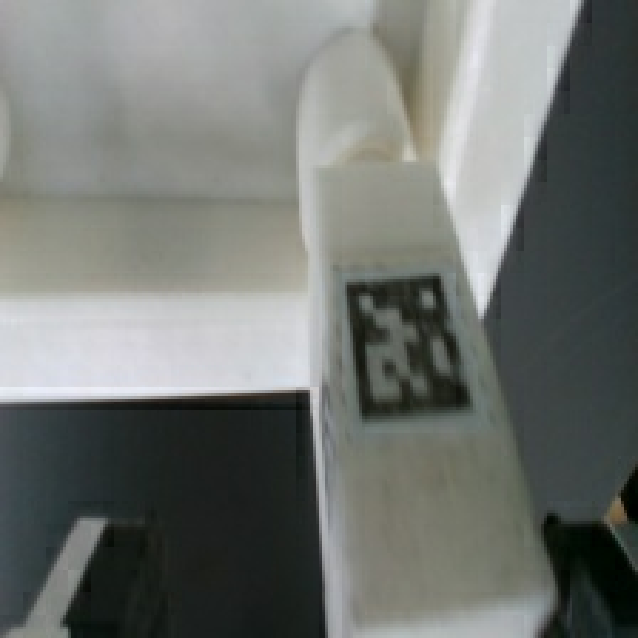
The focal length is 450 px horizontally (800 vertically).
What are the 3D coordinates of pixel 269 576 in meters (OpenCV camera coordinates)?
(-0.033, 0.090, 0.274)

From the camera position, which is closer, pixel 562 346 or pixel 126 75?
pixel 126 75

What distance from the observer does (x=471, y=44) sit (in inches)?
4.14

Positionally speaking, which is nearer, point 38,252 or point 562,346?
point 38,252

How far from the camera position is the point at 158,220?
14.3cm

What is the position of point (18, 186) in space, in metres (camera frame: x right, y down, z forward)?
(-0.094, -0.022, 0.139)

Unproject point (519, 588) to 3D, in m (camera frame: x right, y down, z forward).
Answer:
(0.029, 0.023, 0.068)

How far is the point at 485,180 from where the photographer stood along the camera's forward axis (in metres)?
0.12

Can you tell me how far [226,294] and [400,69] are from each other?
6.4 cm

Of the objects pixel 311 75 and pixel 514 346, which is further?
pixel 514 346

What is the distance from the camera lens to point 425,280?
93mm

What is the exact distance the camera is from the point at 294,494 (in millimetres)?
238

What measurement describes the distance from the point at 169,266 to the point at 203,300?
1.2cm

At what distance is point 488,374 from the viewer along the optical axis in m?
0.08

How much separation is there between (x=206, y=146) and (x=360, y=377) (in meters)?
0.08

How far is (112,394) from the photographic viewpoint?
0.482 ft

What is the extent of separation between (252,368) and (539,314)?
0.13 m

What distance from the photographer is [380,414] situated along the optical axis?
0.08 m

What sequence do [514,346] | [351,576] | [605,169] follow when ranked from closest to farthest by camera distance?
[351,576] → [605,169] → [514,346]

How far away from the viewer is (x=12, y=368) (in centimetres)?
13.7

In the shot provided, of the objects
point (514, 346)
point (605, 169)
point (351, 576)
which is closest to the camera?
point (351, 576)

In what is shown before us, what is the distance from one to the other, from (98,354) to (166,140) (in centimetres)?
4.2

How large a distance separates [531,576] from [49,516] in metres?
0.23
